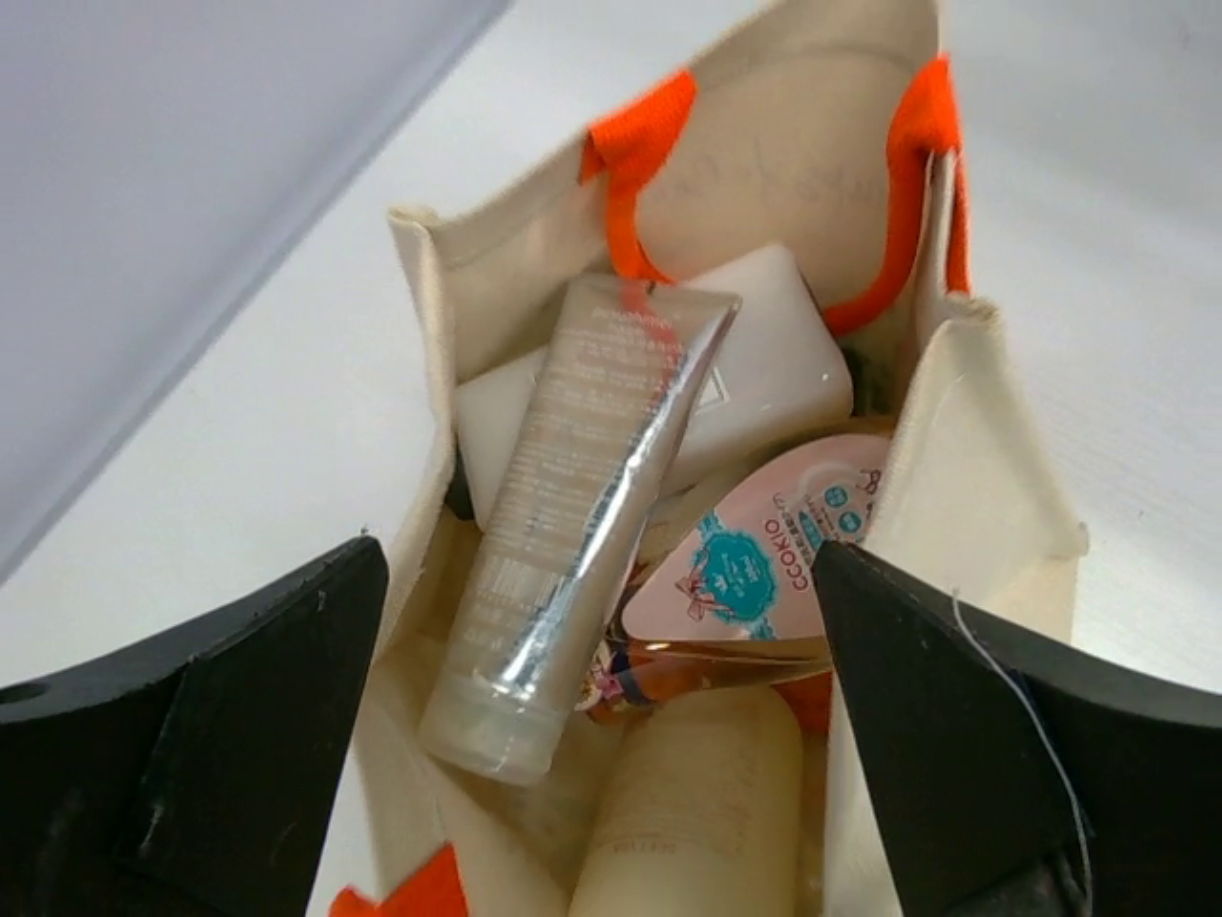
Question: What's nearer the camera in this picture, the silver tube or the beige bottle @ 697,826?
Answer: The beige bottle.

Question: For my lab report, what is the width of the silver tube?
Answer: 5.1 cm.

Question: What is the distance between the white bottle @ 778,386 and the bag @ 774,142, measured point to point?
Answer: 9.1 cm.

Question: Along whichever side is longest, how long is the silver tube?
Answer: 18.8 cm.

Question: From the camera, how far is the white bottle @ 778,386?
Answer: 28.0 cm.

